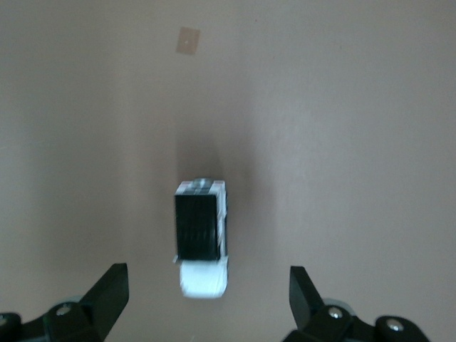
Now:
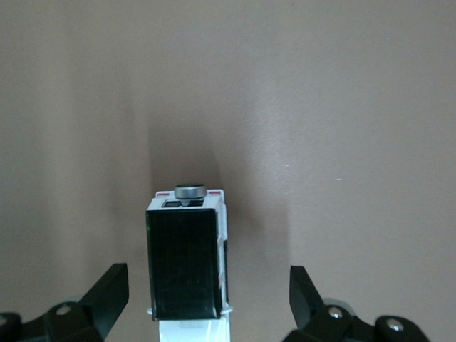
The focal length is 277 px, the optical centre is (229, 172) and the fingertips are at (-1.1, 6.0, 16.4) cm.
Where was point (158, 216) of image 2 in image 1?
[181, 199]
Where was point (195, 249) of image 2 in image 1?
[203, 220]
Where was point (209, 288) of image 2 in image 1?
[211, 243]
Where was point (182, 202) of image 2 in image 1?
[196, 189]
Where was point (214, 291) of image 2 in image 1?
[215, 245]
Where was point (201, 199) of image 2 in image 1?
[208, 187]
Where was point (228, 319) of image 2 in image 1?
[226, 267]
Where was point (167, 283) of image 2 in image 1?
[185, 240]
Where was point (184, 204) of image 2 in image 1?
[197, 191]
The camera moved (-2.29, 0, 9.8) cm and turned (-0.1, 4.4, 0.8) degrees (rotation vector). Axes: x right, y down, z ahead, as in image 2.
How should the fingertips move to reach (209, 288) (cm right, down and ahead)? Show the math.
Match in image 1: (211, 243)
Lens distortion: small
With the camera's turn undone = (211, 243) rotated by (0.1, -4.4, -0.8) degrees = (191, 243)
Shift in y = 243 − 288 = -45 px
Pixels from centre = 243 − 172 = 71 px
Depth = (focal length × move down − pixels from centre × move ahead) ÷ shift = (277 × 0 − 71 × 9.8) ÷ (-45) = (0 − 695.8) ÷ (-45) = -695.8 ÷ (-45) = 15.5 cm
Right of the camera = (x − centre x) × depth ÷ focal length = (209 − 229) × 15.5 ÷ 277 = -1.1 cm
Down from the camera = (y − centre y) × depth ÷ focal length = (288 − 172) × 15.5 ÷ 277 = 6.5 cm
Offset = (right, down, depth) − fingertips = (-1.1, 6.5, 15.5) − (-1.1, 6.0, 16.4) = (0.0, 0.5, -0.9) cm
If I closed now, would that point be between the fingertips? yes
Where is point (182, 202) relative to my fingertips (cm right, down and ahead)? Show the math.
Match in image 1: (196, 189)
Lens distortion: small, but there's too little parallax to triangulate reliably
Depth ≈ 16.0 cm
Right of the camera = (x − centre x) × depth ÷ focal length = (182 − 229) × 16.0 ÷ 277 = -2.7 cm
Down from the camera = (y − centre y) × depth ÷ focal length = (202 − 172) × 16.0 ÷ 277 = 1.7 cm
Offset = (right, down, depth) − fingertips = (-2.7, 1.7, 16.0) − (-1.1, 6.0, 16.4) = (-1.6, -4.3, -0.4) cm
If I closed now, would that point be between the fingertips? no
